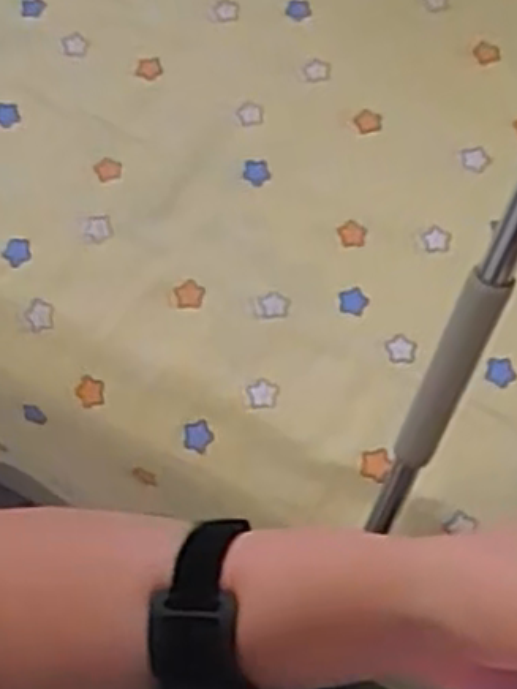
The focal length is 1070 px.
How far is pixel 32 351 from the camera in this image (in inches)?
40.57

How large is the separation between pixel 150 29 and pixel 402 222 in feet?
1.136

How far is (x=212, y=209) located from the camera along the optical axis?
3.645 ft

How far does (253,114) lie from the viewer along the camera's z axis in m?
1.161

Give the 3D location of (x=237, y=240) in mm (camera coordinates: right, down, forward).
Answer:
(-22, -102, 1100)

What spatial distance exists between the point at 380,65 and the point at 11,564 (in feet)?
2.977

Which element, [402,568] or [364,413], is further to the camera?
[364,413]

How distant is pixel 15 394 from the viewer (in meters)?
1.057

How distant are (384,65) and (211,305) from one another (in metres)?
0.346

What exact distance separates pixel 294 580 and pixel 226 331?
0.649 meters

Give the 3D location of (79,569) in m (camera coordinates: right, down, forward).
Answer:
(-0.071, 0.090, 0.418)

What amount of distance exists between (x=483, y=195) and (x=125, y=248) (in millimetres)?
370

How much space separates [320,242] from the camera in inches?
43.43

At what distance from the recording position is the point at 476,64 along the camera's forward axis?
47.85 inches

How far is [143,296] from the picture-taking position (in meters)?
1.059

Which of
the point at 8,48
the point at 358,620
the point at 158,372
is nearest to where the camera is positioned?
the point at 358,620

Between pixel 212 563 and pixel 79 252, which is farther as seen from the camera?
pixel 79 252

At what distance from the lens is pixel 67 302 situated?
104.6 centimetres

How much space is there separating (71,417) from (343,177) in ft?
1.233

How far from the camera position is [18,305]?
104.2cm

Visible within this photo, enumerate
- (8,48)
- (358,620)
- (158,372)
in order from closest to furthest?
(358,620), (158,372), (8,48)

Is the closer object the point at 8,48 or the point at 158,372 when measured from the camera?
the point at 158,372

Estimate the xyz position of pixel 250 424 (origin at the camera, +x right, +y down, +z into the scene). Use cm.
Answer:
(-0.8, 7.6, 102.0)
